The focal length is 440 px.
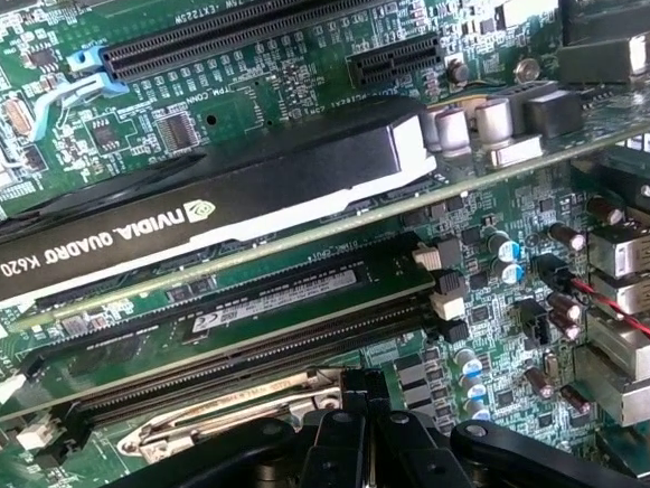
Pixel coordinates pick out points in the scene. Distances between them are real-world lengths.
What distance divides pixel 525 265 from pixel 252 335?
10.6 cm

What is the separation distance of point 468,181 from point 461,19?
8.3cm

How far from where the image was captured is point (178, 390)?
164mm

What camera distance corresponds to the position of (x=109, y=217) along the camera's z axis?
71mm

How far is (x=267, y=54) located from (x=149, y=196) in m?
0.076

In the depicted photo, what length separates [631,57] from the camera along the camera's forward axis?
0.101 metres

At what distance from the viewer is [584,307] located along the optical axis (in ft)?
0.574

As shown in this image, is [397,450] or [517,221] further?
[517,221]

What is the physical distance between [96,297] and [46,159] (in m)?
0.082

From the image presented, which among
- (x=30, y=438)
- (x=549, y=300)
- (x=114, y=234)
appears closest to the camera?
(x=114, y=234)

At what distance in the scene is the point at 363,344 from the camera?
163mm

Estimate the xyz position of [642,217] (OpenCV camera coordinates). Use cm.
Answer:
(11.3, -0.9, 15.4)

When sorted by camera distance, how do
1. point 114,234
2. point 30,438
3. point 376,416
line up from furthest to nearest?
point 30,438 → point 376,416 → point 114,234

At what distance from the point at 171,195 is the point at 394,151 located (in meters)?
0.037

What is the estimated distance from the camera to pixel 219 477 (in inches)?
3.36

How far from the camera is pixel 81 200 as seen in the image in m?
0.086

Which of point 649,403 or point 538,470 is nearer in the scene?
point 538,470

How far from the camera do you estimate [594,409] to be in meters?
0.197

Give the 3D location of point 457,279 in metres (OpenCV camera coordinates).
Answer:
(0.043, 0.012, 0.143)

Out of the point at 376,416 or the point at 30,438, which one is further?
the point at 30,438

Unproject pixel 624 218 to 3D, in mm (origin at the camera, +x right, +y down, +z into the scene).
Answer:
(111, -9, 161)

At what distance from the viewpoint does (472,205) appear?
0.154 m
